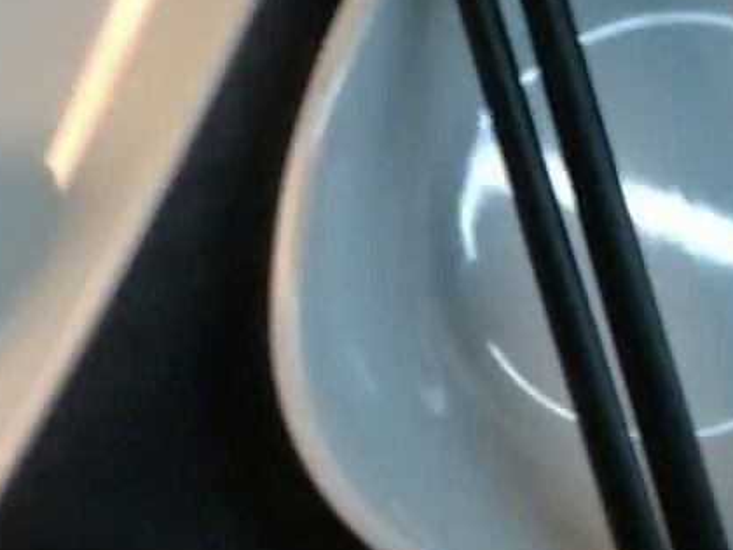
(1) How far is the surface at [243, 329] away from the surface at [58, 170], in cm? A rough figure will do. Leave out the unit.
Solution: 4
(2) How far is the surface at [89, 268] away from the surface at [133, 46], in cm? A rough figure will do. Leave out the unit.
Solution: 3
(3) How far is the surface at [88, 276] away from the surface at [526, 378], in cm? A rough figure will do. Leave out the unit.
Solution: 7
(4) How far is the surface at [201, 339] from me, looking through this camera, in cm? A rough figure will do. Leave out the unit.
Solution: 24
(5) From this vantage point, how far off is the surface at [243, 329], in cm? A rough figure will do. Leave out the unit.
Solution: 24
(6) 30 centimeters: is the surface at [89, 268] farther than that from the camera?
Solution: No
